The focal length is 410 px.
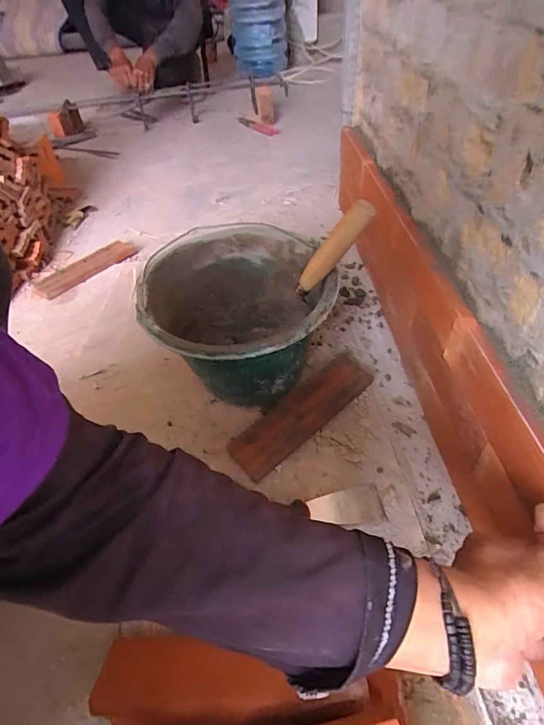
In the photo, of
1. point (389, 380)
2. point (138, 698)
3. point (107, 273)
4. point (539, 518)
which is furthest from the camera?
point (107, 273)

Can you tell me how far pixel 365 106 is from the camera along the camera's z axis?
2.874ft

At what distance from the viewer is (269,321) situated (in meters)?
0.700

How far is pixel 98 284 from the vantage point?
34.57 inches

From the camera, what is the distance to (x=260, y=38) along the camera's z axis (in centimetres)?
168.6

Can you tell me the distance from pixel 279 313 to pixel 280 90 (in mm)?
1130

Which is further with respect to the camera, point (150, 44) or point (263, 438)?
point (150, 44)

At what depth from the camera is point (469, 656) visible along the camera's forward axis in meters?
0.222

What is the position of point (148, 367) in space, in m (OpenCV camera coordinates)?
(-0.210, 0.008, 0.701)

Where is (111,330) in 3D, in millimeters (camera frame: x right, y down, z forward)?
(-307, -62, 793)

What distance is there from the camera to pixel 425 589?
0.774 feet

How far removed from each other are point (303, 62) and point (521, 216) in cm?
186.6

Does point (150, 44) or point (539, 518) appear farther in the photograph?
point (150, 44)

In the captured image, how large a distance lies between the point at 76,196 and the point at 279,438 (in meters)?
1.036

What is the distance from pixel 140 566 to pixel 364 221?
1.365 feet

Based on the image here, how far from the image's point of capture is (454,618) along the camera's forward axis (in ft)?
0.745

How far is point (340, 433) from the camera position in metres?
0.569

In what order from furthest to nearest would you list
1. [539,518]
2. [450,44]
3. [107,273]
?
[107,273]
[450,44]
[539,518]

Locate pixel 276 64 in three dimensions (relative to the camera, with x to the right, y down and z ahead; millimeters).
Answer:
(21, -1351, 1872)

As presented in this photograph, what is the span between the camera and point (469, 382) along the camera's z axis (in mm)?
440

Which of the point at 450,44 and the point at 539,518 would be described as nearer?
the point at 539,518

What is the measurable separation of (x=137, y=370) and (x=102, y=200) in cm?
70.9

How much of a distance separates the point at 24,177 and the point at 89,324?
1.416 ft
